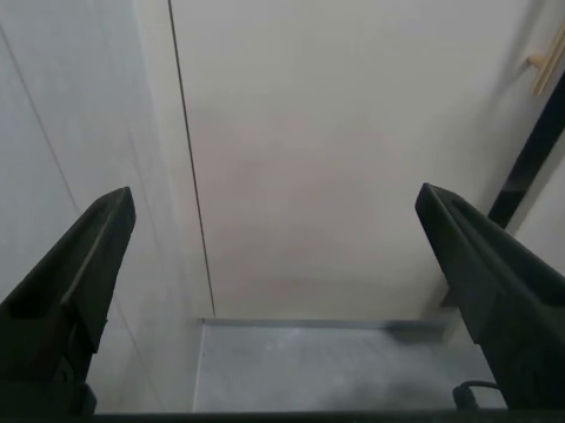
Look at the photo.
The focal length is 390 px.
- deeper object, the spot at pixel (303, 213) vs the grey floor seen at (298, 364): the grey floor seen at (298, 364)
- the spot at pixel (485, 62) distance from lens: 373 millimetres
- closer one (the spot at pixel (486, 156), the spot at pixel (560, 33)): the spot at pixel (560, 33)
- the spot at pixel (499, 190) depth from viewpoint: 514 millimetres
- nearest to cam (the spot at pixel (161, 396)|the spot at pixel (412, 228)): the spot at pixel (161, 396)
